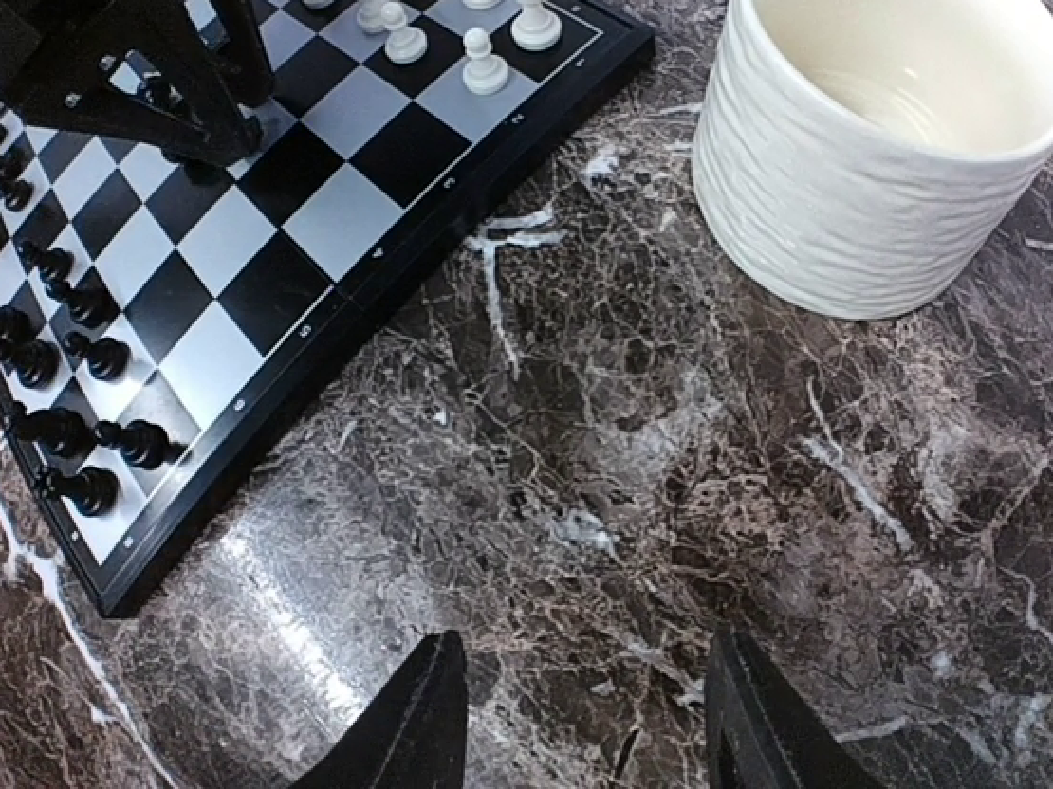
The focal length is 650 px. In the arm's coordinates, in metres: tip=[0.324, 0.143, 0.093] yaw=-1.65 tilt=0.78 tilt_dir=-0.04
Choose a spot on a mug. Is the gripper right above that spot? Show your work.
Mug: at (894, 86)
Going straight down, the gripper lands at: (599, 615)
Offset right in the image ≈ 0.100 m
Offset up in the image ≈ 0.156 m
Image right, in the arm's axes = (cos(yaw), sin(yaw)) = (cos(-1.65), sin(-1.65)) = (-0.079, -0.997)
Image up, in the arm's axes = (-sin(yaw), cos(yaw)) = (0.997, -0.079)
Move = offset right × image right + offset up × image up = 0.100 × (-0.079, -0.997) + 0.156 × (0.997, -0.079) = (0.148, -0.112) m
New position = tip + move = (0.324, 0.143) + (0.148, -0.112) = (0.472, 0.031) m
Distance to move = √(0.148² + (-0.112)²) = 0.186 m
Lined up (within 0.02 m)? 0.186 ≥ 0.02, so no
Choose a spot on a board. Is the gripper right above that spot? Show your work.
Board: at (249, 275)
Going straight down, the gripper lands at: (599, 615)
Offset right in the image ≈ -0.114 m
Offset up in the image ≈ 0.101 m
Image right, in the arm's axes = (cos(yaw), sin(yaw)) = (cos(-1.65), sin(-1.65)) = (-0.079, -0.997)
Image up, in the arm's axes = (-sin(yaw), cos(yaw)) = (0.997, -0.079)
Move = offset right × image right + offset up × image up = -0.114 × (-0.079, -0.997) + 0.101 × (0.997, -0.079) = (0.110, 0.106) m
New position = tip + move = (0.324, 0.143) + (0.110, 0.106) = (0.434, 0.249) m
Distance to move = √(0.110² + 0.106²) = 0.153 m
Lined up (within 0.02 m)? 0.153 ≥ 0.02, so no
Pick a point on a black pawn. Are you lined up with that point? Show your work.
Black pawn: at (105, 357)
Going straight down, the gripper lands at: (599, 615)
Offset right in the image ≈ -0.169 m
Offset up in the image ≈ 0.072 m
Image right, in the arm's axes = (cos(yaw), sin(yaw)) = (cos(-1.65), sin(-1.65)) = (-0.079, -0.997)
Image up, in the arm's axes = (-sin(yaw), cos(yaw)) = (0.997, -0.079)
Move = offset right × image right + offset up × image up = -0.169 × (-0.079, -0.997) + 0.072 × (0.997, -0.079) = (0.085, 0.163) m
New position = tip + move = (0.324, 0.143) + (0.085, 0.163) = (0.409, 0.306) m
Distance to move = √(0.085² + 0.163²) = 0.184 m
Lined up (within 0.02 m)? 0.184 ≥ 0.02, so no
